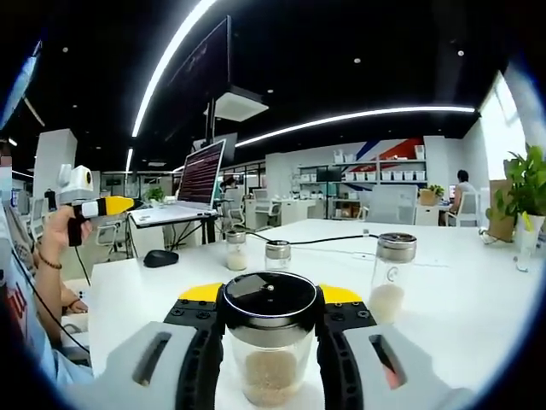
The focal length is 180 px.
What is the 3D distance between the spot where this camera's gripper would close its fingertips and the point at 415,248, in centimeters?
16.1

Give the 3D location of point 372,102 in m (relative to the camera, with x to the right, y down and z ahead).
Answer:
(1.974, -2.013, 2.707)

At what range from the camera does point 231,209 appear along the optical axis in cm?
272.0

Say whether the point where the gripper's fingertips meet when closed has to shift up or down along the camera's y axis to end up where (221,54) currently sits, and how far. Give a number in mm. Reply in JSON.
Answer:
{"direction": "up", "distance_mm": 543}

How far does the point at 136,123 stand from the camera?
8.987 feet

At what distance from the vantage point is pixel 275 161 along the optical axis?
5.263 metres

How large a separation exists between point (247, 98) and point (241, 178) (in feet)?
9.843

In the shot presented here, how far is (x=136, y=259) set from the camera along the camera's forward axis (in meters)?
0.394

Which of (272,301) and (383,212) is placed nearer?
(272,301)

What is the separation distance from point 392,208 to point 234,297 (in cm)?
152.1

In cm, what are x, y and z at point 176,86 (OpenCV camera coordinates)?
(-46.7, -57.8, 65.0)

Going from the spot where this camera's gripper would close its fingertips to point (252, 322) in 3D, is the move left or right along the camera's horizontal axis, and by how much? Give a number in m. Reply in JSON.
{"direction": "left", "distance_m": 0.020}

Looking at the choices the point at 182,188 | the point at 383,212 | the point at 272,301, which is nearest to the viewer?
the point at 272,301

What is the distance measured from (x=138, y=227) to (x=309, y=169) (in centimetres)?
501.7

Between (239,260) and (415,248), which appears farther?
(239,260)

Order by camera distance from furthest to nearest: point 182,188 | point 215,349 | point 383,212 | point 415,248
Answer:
point 383,212, point 182,188, point 415,248, point 215,349

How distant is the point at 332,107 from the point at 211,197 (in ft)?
11.794

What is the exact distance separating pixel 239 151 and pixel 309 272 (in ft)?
18.408

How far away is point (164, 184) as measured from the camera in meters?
4.622

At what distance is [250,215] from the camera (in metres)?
4.146

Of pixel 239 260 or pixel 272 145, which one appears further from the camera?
pixel 272 145

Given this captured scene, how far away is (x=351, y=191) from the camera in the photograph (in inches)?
187.83

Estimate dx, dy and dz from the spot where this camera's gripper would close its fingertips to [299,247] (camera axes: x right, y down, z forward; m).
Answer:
(0.079, 0.085, 0.453)

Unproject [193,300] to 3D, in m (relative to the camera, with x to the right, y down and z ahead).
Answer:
(-0.040, 0.049, 0.077)

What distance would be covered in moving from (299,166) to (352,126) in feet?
6.303

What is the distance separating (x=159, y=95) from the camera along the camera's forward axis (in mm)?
2257

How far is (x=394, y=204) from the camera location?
121.7 centimetres
